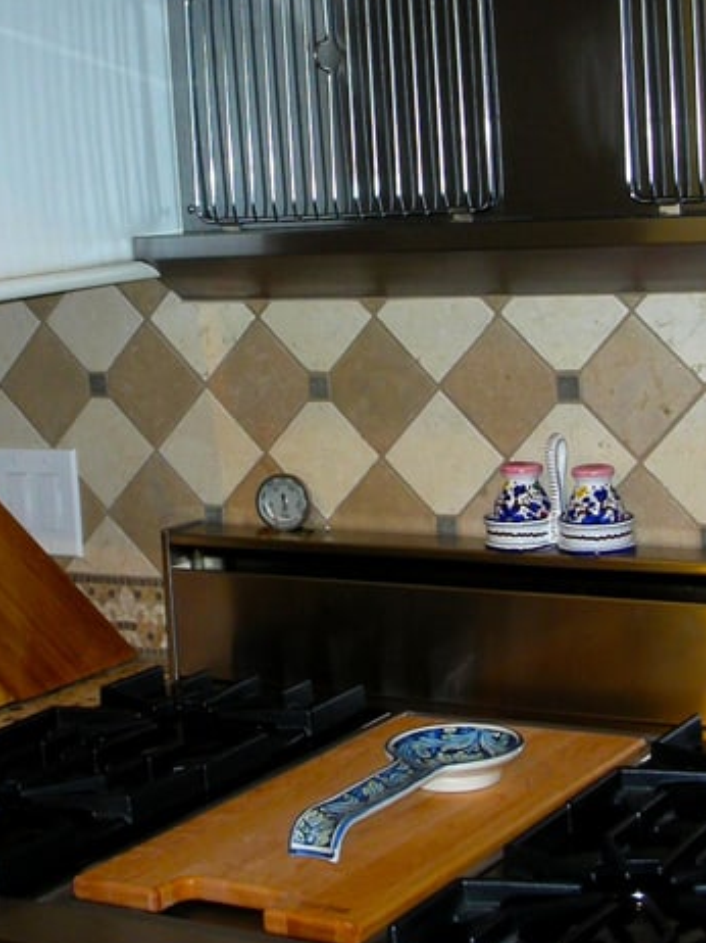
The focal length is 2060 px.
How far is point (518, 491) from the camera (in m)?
2.038
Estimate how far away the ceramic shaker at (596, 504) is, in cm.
200.2
